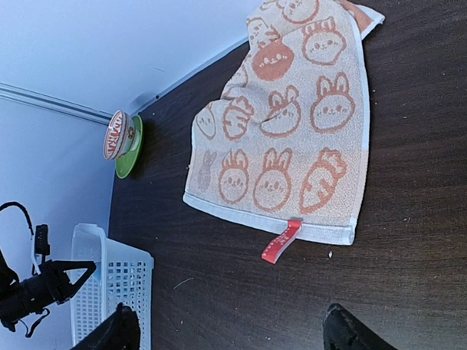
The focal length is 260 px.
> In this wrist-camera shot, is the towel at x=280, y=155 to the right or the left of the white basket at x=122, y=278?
Right.
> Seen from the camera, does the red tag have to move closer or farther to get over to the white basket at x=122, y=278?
Farther.
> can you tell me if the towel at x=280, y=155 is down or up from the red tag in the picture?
Up.
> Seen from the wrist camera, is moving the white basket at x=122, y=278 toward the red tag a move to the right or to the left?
Right.
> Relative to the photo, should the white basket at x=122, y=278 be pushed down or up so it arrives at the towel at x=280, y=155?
Up.
